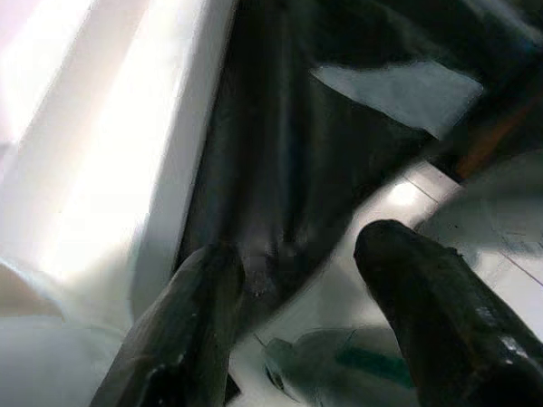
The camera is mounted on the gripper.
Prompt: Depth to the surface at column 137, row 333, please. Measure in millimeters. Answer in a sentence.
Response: That's 62 millimeters.

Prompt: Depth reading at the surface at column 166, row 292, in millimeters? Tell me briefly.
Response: Approximately 69 millimeters.

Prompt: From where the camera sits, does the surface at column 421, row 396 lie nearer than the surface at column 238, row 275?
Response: yes

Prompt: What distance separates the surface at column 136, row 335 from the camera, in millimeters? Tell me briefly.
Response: Around 62 millimeters.

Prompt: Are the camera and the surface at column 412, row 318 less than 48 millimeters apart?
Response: no

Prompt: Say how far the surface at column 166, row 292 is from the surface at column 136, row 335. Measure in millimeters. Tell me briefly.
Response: Somewhere around 10 millimeters.

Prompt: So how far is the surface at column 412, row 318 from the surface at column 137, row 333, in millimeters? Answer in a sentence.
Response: That's roughly 53 millimeters.

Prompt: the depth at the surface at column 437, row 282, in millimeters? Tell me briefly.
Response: About 69 millimeters from the camera.

